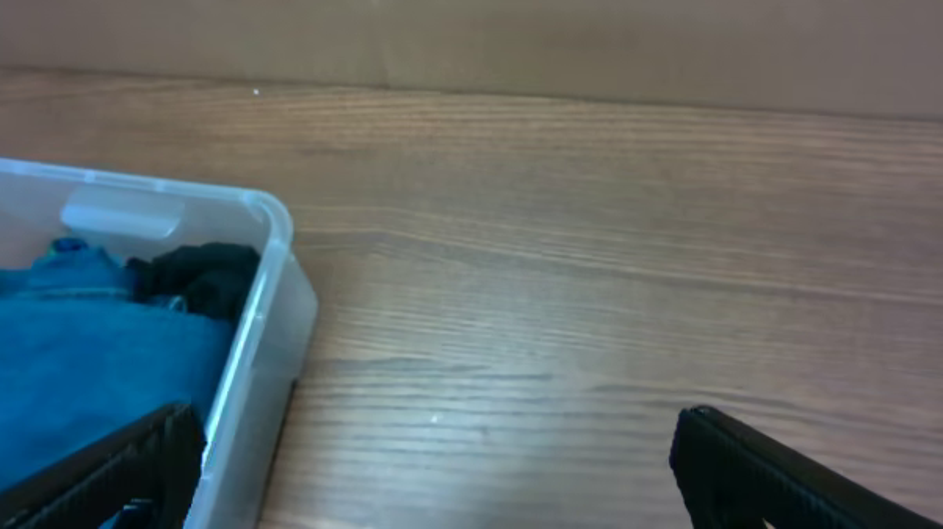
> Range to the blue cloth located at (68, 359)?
277 mm
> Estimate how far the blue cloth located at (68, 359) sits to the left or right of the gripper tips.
left by 204 mm
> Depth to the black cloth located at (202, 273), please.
335 mm
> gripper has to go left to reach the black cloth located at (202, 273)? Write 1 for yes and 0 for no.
1
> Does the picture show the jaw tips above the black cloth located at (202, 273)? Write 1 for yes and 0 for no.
0
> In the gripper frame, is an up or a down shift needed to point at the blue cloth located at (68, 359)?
down
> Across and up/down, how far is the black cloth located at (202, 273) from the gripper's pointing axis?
left by 157 mm, then down by 85 mm
